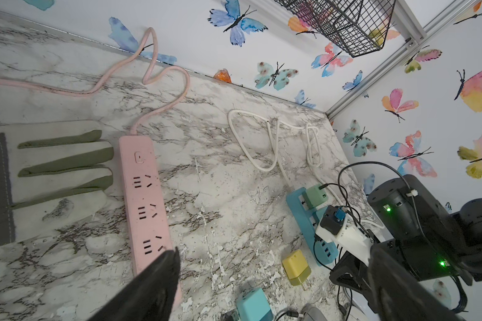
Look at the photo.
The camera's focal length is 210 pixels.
### To touch the teal power strip, would the camera have to travel farther than the teal charger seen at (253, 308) is from it?
yes

### Should I tell a person facing the camera to turn to their right from the teal power strip to find the teal charger?
yes

### If you faced the camera, which of your ears, right or left, would be farther from the teal power strip?
right

